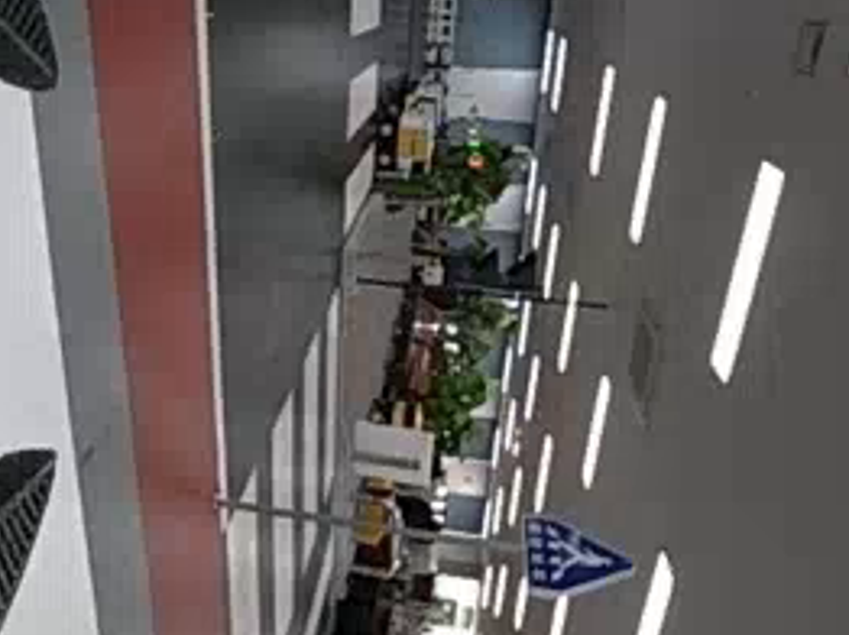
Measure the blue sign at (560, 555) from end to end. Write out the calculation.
True size ≈ 43.8 cm
Endpoints: (526, 555), (623, 555)
Apparent size = 623 − 526 = 97 px
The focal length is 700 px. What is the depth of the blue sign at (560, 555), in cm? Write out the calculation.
Depth = focal length × true size ÷ apparent size = 700 × 43.8 ÷ 97 = 316.1 cm
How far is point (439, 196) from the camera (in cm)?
897.3
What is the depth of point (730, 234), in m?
4.204
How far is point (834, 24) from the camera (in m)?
3.201
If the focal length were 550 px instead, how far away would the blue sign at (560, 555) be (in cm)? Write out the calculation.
Depth = focal length × true size ÷ apparent size = 550 × 43.8 ÷ 97 = 248.4 cm
